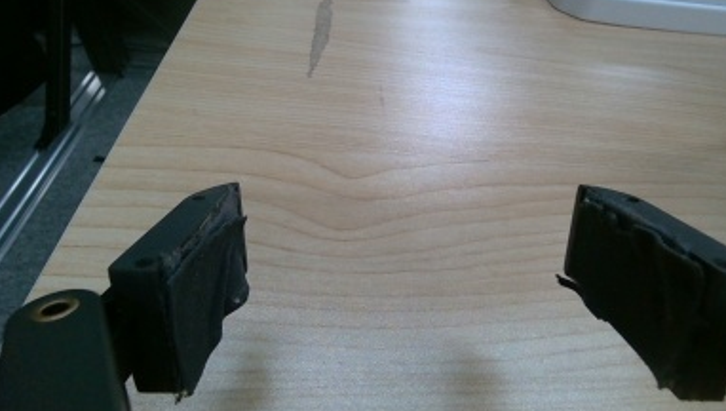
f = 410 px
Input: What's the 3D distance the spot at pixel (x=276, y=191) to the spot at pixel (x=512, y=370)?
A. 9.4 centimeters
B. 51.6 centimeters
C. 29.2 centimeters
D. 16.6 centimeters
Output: A
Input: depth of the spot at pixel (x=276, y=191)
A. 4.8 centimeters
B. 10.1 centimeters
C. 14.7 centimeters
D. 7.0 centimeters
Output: C
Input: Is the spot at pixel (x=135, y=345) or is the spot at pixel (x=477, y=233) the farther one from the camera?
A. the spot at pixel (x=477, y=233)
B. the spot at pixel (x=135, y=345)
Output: A
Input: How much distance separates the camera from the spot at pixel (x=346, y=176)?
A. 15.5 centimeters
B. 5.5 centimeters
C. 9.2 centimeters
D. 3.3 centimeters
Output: A
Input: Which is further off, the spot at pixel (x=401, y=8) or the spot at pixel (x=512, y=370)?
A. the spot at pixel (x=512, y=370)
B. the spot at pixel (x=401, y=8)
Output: B
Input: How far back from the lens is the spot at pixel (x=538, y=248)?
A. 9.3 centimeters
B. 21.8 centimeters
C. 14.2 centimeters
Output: C
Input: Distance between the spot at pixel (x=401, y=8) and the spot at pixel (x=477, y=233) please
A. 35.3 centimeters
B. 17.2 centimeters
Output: B
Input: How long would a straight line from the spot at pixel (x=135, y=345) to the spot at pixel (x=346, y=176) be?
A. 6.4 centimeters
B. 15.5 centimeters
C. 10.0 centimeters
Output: C
